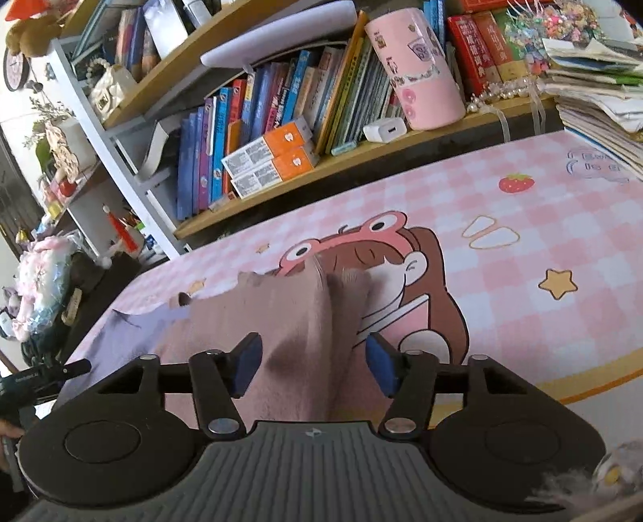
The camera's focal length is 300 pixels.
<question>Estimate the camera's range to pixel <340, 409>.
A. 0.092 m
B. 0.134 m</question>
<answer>B</answer>
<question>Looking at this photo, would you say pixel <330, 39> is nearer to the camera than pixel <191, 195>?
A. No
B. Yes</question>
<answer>B</answer>
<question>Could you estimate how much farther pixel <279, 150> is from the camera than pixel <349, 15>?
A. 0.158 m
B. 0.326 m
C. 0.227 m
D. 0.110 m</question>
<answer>A</answer>
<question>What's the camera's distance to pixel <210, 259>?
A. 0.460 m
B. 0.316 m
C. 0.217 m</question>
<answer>A</answer>
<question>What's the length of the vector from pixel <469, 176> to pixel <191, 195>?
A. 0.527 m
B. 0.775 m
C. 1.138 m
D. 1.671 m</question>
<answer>A</answer>
